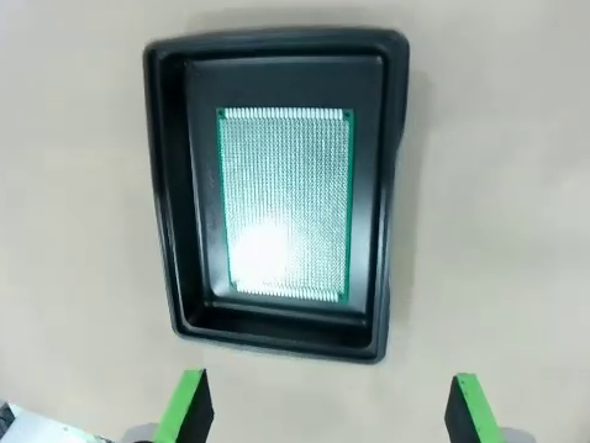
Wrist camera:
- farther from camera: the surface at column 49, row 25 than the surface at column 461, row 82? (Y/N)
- Y
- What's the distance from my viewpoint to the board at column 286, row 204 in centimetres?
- 26.3 cm
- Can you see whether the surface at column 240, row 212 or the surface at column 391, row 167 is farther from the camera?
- the surface at column 240, row 212
